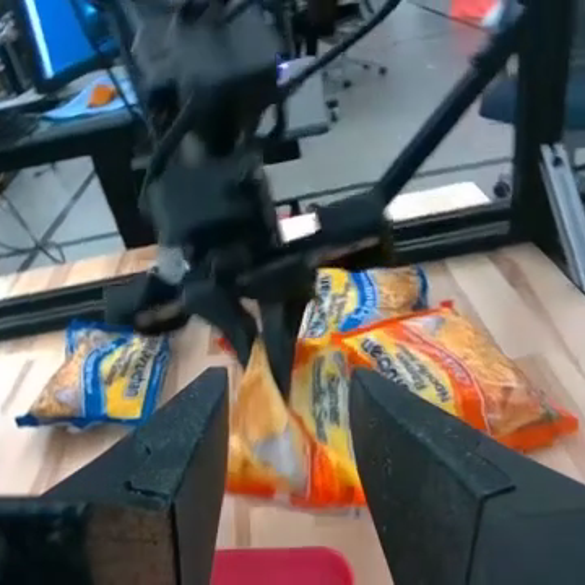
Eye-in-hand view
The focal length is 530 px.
1. To bring the orange Maruchan packet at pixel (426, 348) to the red tray at pixel (264, 561), is the motion to the right or to the left in the image?
Left
2. In the image, going from the red tray at pixel (264, 561) to the orange Maruchan packet, is the direction up or down?
Up
